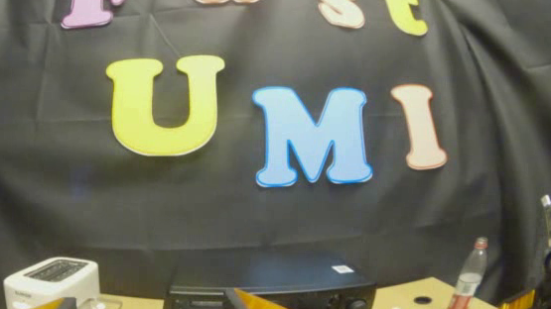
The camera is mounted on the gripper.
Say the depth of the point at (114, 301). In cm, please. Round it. 53cm
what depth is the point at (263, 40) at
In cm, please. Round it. 98cm
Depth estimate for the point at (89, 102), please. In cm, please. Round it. 79cm
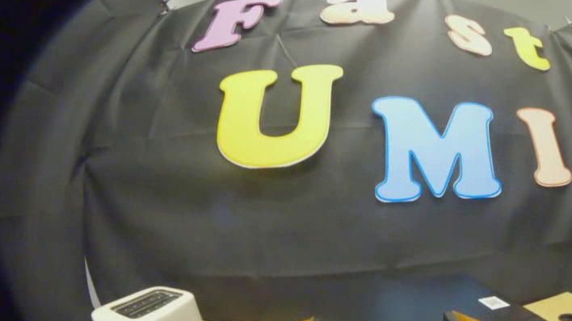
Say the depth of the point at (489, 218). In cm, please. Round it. 49cm
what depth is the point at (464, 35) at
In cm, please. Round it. 70cm
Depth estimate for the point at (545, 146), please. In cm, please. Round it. 51cm
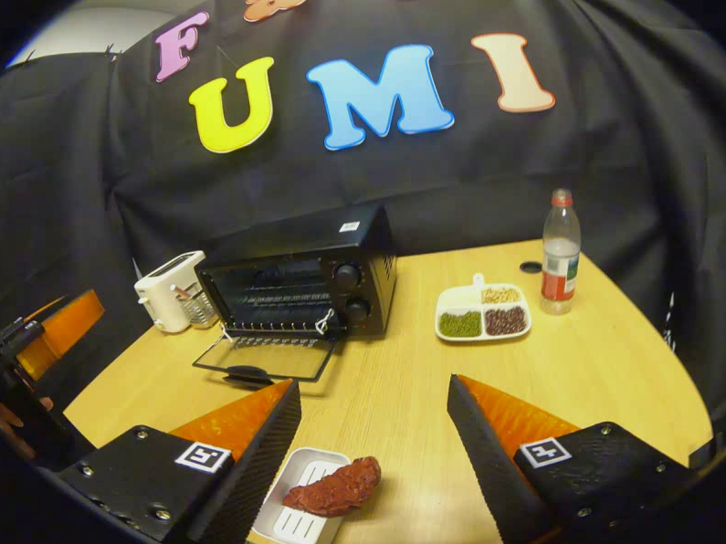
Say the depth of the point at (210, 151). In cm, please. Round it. 76cm
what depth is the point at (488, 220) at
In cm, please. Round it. 69cm
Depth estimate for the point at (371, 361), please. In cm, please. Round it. 43cm
